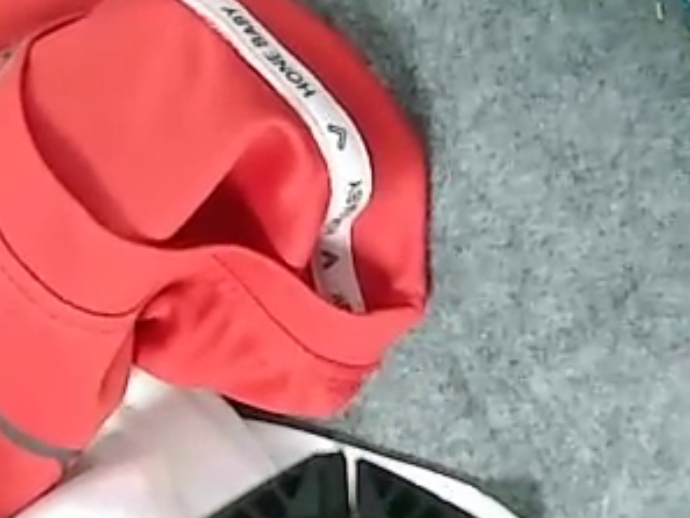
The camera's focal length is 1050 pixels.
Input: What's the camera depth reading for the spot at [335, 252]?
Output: Roughly 23.7 cm.
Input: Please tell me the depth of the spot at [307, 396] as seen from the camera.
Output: Approximately 23.9 cm.
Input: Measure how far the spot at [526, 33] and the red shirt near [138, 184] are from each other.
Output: Approximately 9.0 cm.
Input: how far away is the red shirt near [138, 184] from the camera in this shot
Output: Roughly 20.5 cm.
